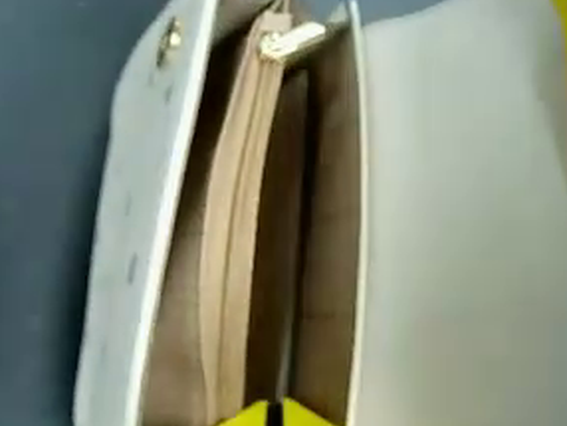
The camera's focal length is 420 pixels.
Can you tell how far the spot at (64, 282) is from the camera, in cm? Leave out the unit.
17.7
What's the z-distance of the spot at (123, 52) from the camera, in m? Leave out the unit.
0.212
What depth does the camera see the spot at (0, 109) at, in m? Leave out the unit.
0.165
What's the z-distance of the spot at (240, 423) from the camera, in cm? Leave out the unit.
9.3
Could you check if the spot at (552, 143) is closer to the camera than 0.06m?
Nope.
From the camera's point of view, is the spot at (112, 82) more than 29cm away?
Nope.
